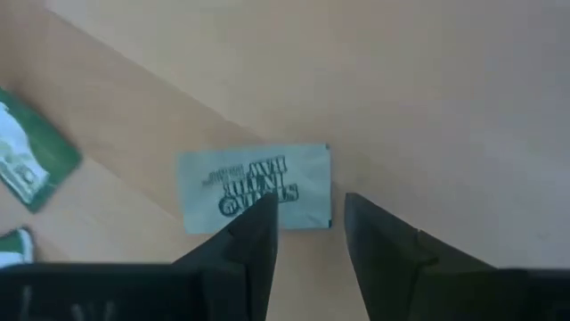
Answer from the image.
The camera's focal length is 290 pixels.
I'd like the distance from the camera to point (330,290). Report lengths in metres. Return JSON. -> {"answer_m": 0.113}
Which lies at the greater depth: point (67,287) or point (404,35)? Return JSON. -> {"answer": "point (404,35)"}
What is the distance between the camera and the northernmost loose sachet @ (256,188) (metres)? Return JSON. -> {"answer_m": 0.117}
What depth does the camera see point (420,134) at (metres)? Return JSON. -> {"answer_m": 0.108}
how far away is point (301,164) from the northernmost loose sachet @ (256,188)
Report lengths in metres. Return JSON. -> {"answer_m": 0.021}
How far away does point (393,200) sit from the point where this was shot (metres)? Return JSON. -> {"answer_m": 0.109}
